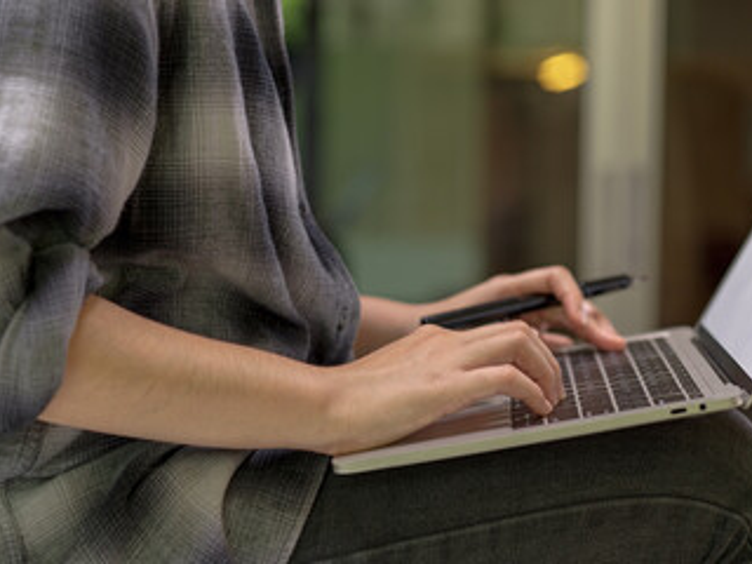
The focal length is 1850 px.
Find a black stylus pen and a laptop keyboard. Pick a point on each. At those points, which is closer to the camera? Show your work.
Black stylus pen: at (518, 304), depth ≈ 106.8 cm
Laptop keyboard: at (614, 381), depth ≈ 92.5 cm
Depths: 92.5 < 106.8
Answer: laptop keyboard
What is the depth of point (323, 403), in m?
0.78
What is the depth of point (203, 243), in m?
0.82
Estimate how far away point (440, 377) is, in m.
0.80
